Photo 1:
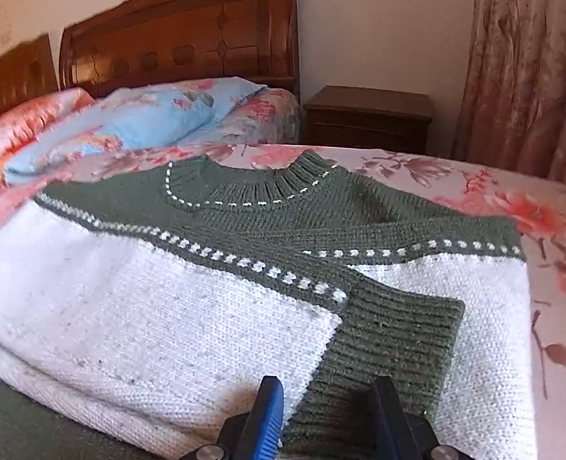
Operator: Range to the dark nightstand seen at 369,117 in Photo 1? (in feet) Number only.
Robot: 4.1
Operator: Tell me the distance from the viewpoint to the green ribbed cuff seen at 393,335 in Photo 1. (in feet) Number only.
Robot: 0.4
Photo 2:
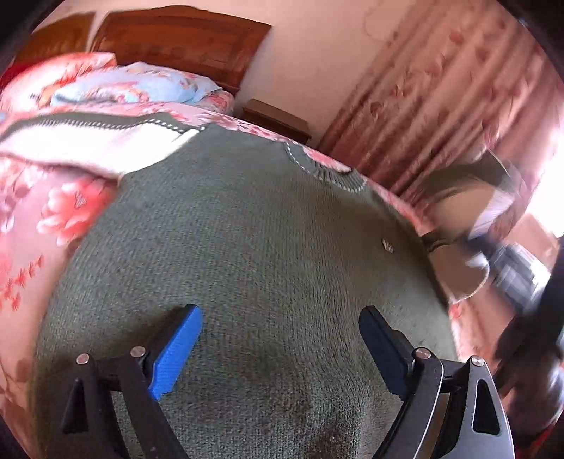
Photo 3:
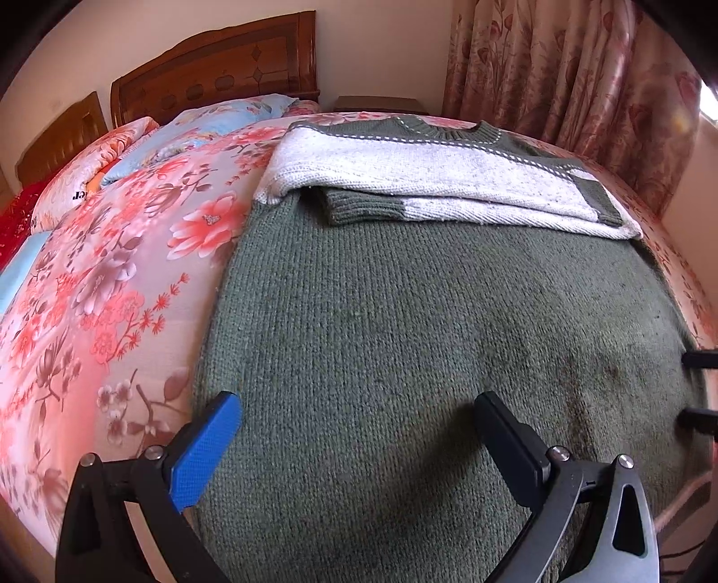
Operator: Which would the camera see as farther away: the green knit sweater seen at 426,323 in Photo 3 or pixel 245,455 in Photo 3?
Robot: green knit sweater seen at 426,323 in Photo 3
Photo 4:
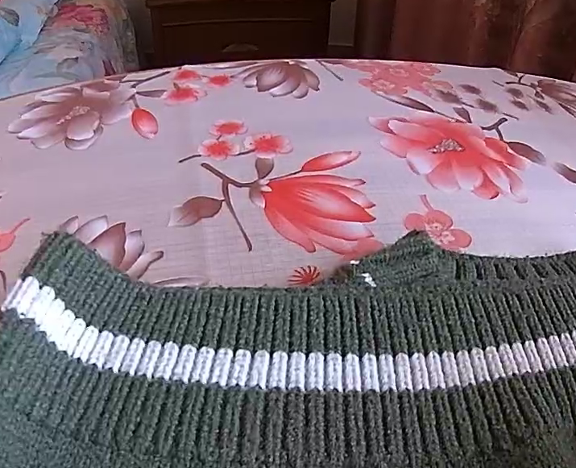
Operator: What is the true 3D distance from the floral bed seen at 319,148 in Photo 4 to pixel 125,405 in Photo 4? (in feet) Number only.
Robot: 0.5
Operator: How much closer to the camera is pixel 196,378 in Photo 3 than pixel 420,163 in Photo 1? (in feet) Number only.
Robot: 0.7
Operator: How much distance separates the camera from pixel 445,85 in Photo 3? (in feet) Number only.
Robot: 3.8
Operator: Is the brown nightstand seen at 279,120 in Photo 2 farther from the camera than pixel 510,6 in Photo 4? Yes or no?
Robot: yes
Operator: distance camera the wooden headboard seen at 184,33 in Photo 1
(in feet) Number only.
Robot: 4.8
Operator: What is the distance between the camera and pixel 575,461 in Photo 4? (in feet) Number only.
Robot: 0.4
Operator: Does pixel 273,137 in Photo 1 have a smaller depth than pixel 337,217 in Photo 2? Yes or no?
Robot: no
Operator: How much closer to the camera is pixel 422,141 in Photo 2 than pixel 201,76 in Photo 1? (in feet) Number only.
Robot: 3.1
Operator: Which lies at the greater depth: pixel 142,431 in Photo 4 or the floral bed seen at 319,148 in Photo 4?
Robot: floral bed seen at 319,148 in Photo 4
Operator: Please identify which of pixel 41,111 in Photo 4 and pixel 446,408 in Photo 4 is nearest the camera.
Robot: pixel 446,408 in Photo 4
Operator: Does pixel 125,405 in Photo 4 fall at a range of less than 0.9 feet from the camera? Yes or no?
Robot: yes
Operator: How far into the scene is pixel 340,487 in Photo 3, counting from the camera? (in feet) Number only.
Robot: 0.3
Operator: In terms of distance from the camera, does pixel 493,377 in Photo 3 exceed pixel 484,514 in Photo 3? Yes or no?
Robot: yes
